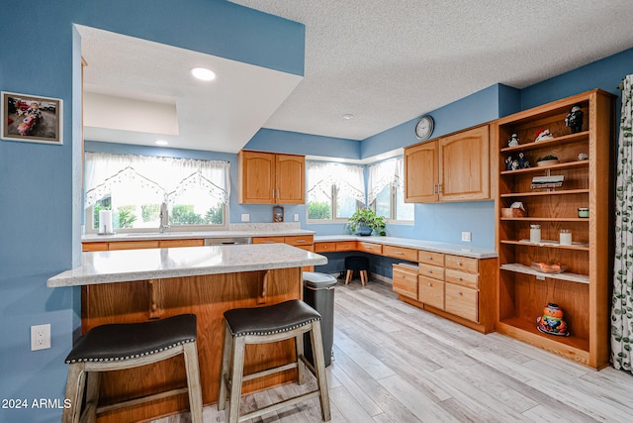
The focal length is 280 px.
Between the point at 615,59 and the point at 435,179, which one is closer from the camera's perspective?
the point at 615,59

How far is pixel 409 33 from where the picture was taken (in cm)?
207

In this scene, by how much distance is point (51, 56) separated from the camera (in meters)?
1.44

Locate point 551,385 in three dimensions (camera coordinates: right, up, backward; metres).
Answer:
(1.67, -1.24, -2.02)

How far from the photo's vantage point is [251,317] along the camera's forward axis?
158 cm

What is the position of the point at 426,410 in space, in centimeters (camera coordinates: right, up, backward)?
(69, -124, -178)

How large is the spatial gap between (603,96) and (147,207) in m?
5.14

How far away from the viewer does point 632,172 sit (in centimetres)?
214

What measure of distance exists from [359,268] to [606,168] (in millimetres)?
3278

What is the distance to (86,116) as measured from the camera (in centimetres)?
322

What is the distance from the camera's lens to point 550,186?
8.68 feet

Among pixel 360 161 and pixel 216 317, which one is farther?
pixel 360 161

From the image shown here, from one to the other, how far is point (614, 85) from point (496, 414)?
2.77 meters

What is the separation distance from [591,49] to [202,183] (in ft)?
15.0

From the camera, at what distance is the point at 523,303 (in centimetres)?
304

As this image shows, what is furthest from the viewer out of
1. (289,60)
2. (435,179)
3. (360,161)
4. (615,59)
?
(360,161)

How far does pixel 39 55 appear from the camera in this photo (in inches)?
55.7

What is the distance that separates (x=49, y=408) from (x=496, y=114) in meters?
4.05

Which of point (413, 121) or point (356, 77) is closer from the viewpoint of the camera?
point (356, 77)

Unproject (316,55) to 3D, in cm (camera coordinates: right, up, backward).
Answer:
(0, 129, -237)

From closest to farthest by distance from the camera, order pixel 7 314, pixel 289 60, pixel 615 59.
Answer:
pixel 7 314
pixel 289 60
pixel 615 59

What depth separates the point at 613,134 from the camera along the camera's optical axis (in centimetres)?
240

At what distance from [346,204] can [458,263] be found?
2695mm
